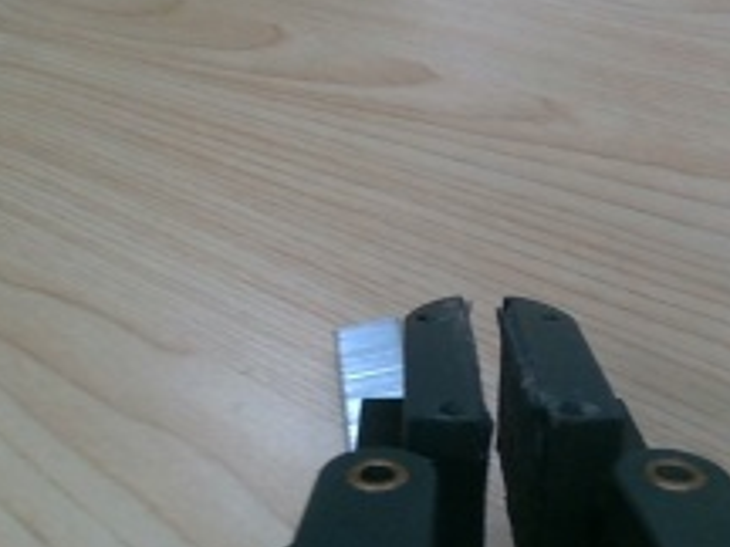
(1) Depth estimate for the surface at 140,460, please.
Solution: About 14.0 cm
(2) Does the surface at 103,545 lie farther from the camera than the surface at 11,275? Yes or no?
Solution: No
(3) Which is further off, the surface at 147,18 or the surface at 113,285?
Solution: The surface at 147,18
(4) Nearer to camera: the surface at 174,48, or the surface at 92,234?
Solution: The surface at 92,234
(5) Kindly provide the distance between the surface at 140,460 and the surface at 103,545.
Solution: About 1.6 cm
